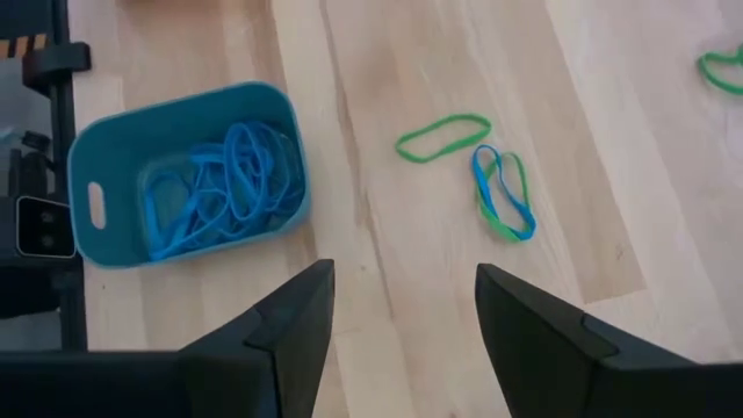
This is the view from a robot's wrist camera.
grip width for the teal basket at pixel column 137, row 143 (cm): 10.8
depth of the teal basket at pixel column 137, row 143 (cm): 27.8
